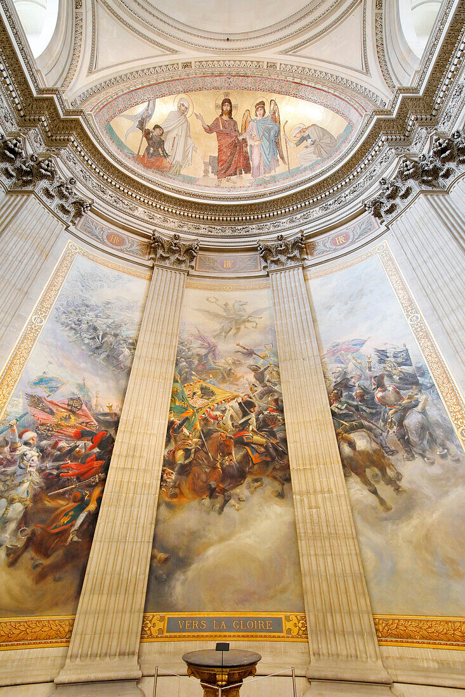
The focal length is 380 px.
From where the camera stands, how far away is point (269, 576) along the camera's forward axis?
648cm

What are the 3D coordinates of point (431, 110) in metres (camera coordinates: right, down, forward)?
(4.84, -5.81, 9.23)

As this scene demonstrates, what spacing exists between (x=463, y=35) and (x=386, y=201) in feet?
11.2

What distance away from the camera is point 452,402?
6715 millimetres

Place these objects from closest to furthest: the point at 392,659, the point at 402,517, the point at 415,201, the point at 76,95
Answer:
the point at 392,659
the point at 402,517
the point at 415,201
the point at 76,95

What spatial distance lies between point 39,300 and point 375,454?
295 inches

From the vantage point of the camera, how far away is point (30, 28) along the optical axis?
10.1 metres

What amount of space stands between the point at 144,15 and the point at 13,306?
11136 mm

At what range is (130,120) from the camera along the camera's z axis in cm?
1268

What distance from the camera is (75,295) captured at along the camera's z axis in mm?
8969

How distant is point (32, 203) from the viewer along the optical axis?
8.56 meters

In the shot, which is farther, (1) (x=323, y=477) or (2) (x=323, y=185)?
(2) (x=323, y=185)

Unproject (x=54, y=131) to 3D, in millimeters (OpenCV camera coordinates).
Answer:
(-4698, -5727, 9984)

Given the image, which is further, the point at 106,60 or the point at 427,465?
the point at 106,60

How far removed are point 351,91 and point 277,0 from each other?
4.29 metres

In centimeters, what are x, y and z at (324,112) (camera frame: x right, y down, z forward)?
(315, -808, 1295)

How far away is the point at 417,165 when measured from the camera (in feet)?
28.7

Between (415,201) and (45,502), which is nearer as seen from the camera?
(45,502)

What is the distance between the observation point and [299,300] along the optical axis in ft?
32.9

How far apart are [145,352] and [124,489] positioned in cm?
317

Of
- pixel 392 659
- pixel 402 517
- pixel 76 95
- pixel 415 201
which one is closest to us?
pixel 392 659

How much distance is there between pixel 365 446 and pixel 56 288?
24.3 feet

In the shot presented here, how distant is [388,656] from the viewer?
17.9 ft
